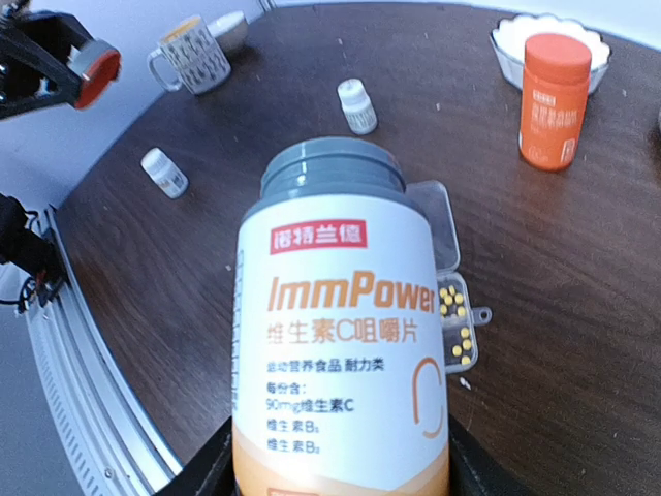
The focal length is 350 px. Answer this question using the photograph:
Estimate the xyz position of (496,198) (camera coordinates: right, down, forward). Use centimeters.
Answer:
(13.0, -3.8, 26.2)

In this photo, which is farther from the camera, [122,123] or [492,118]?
[122,123]

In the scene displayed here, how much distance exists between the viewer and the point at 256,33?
635mm

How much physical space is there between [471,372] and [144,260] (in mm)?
349

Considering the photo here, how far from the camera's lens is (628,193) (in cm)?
22.1

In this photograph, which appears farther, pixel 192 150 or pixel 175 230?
pixel 192 150

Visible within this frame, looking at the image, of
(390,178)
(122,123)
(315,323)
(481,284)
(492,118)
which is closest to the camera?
(315,323)

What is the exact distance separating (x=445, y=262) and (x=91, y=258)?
1.468 feet

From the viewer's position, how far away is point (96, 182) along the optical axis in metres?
0.523

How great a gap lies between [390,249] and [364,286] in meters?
0.010

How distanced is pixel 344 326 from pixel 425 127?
0.309m

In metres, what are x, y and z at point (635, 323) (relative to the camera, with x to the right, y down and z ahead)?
(0.206, 0.054, 0.175)

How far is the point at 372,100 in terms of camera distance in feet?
1.236

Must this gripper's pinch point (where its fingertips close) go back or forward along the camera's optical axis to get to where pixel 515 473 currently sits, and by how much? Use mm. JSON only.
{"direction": "forward", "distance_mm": 67}

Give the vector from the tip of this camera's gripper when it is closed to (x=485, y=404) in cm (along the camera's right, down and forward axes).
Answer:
(9.2, 4.4, 9.7)

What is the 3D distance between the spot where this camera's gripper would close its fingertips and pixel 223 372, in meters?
0.194

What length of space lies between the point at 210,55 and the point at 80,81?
1.297 ft

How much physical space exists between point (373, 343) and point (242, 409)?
0.031 meters

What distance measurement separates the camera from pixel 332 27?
53.2cm

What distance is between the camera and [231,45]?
0.570 meters

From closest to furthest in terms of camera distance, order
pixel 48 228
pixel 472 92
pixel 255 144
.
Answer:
pixel 472 92
pixel 255 144
pixel 48 228

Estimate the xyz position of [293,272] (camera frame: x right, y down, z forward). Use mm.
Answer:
(-8, 5, 67)

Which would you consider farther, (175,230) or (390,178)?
(175,230)

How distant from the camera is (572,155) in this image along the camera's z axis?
24.3 centimetres

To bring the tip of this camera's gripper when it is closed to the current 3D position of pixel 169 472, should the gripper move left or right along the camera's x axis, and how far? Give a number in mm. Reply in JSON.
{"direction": "left", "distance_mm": 136}

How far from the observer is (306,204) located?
7.1 centimetres

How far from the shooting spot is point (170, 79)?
566 millimetres
